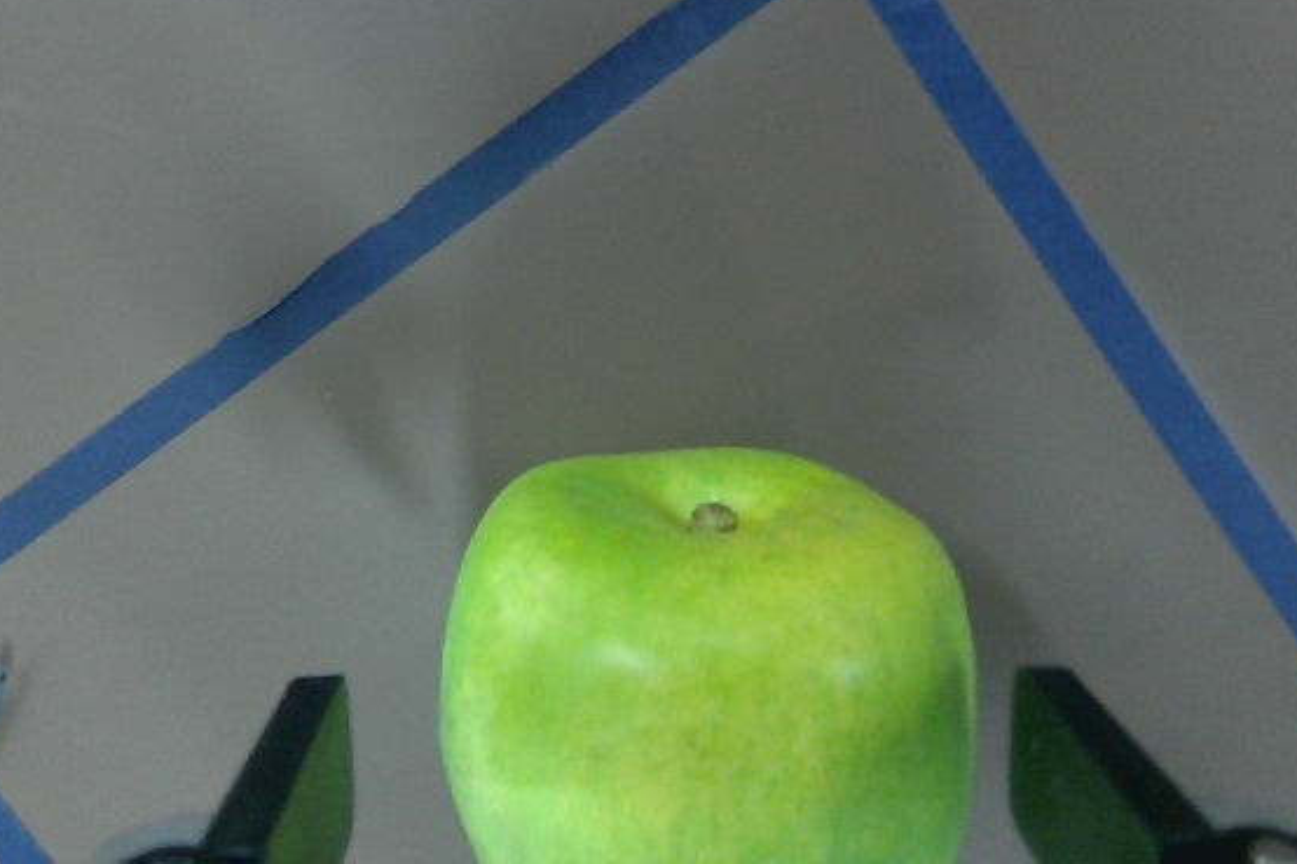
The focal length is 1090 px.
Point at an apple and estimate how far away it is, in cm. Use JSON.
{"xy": [710, 647], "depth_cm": 13.4}
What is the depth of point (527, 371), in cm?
20.1
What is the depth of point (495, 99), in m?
0.19
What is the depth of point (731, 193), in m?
0.19
